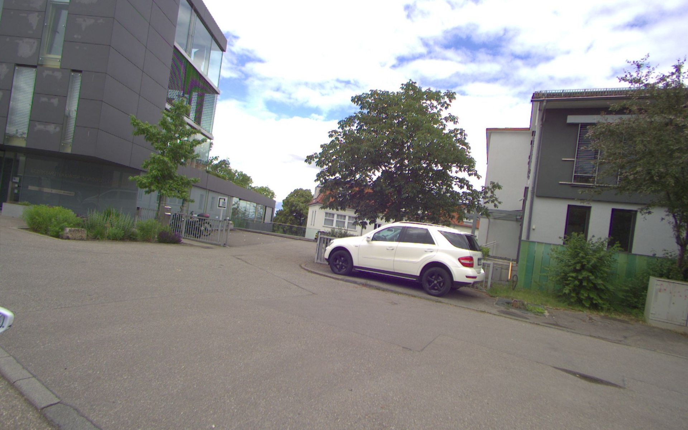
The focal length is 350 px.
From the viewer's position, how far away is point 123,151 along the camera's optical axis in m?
15.5

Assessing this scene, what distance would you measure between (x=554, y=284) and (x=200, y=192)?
2192 centimetres

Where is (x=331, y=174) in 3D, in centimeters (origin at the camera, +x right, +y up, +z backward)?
(-58, 207, -1523)

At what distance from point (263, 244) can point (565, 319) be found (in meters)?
16.0

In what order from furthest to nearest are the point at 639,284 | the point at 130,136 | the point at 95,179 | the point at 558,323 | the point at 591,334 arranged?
the point at 95,179 > the point at 130,136 > the point at 639,284 > the point at 558,323 > the point at 591,334

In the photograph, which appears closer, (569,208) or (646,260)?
(646,260)

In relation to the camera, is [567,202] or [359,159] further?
[567,202]

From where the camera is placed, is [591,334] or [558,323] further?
[558,323]

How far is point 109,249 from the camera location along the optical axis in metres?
9.51

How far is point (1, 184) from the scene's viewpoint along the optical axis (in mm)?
17458

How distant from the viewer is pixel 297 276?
9.73m

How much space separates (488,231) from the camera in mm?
24226

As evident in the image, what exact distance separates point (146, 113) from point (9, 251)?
11452 mm

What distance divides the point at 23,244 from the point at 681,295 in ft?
52.0

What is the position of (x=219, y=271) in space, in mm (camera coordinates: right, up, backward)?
(-3047, -1096, -8558)

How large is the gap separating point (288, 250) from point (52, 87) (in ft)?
38.8

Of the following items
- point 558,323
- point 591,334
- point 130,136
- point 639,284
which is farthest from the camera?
point 130,136

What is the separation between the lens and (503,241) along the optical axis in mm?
23824

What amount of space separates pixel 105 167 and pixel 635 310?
2191 cm

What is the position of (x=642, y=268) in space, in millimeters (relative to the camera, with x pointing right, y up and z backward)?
(9414, -1342, -11208)

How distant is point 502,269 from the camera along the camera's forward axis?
1554 centimetres

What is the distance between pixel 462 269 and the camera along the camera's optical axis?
29.1 ft

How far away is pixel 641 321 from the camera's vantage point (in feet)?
30.3
